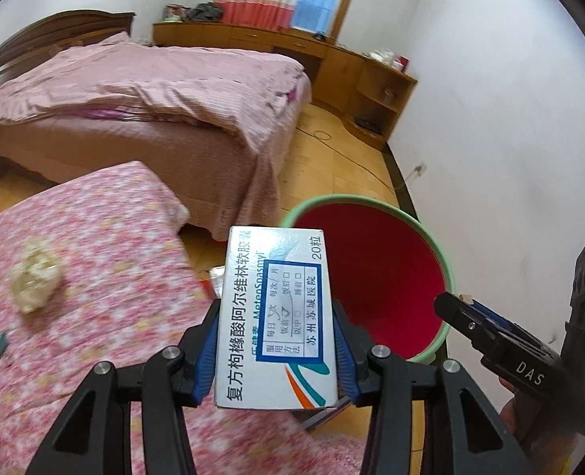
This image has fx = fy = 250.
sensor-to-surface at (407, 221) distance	13.2 in.
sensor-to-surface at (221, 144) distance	24.2 in.
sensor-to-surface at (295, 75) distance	53.4 in.
